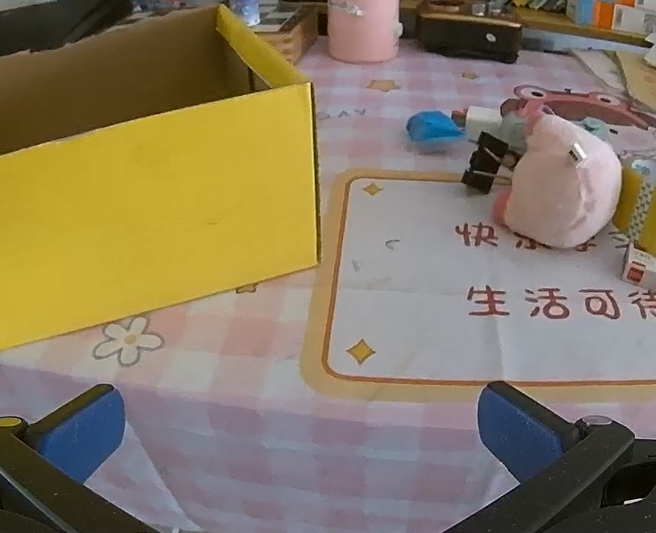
estimated depth of point <83, 328> - 0.29 meters.
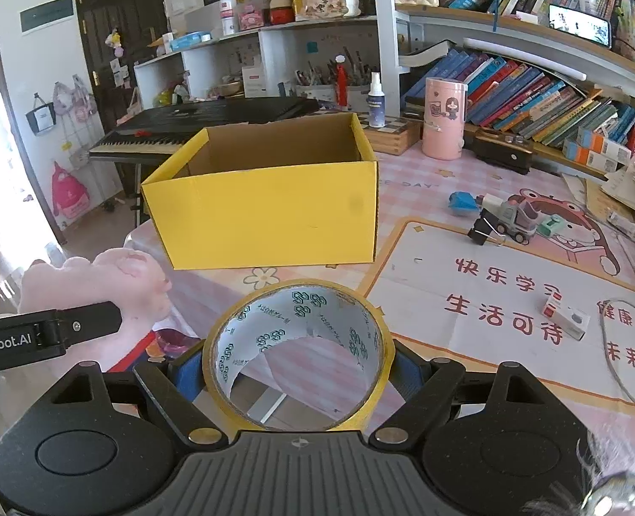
estimated depth of point <318, 156> - 0.48 meters.
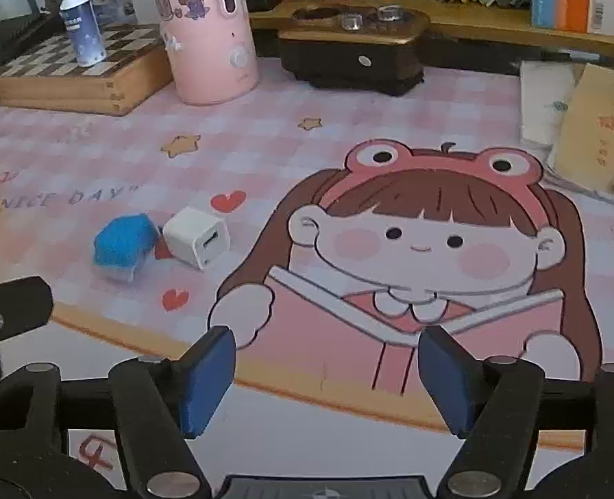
estimated depth of point <277, 19> - 0.51 meters.
